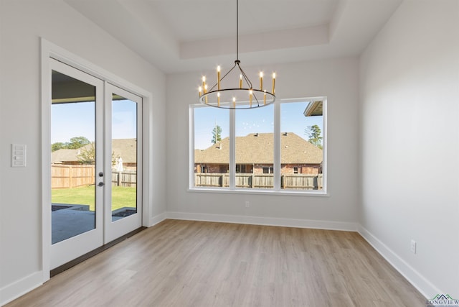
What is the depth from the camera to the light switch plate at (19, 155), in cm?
208.0
